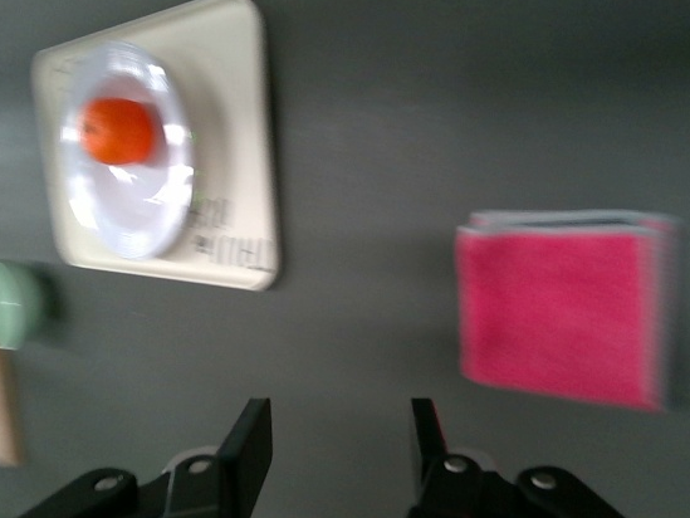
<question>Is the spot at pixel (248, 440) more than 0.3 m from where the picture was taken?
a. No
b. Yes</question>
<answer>a. No</answer>
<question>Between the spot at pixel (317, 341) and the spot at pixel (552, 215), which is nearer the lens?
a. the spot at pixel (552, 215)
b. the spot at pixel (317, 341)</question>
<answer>a. the spot at pixel (552, 215)</answer>
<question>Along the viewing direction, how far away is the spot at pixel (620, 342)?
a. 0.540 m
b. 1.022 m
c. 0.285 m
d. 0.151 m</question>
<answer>c. 0.285 m</answer>
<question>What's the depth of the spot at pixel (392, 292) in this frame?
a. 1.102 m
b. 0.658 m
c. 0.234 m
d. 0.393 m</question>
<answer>d. 0.393 m</answer>
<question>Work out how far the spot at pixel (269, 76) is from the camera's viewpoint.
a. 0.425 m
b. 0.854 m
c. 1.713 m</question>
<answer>a. 0.425 m</answer>
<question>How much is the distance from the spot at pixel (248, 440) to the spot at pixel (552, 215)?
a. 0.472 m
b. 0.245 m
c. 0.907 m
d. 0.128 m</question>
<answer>b. 0.245 m</answer>
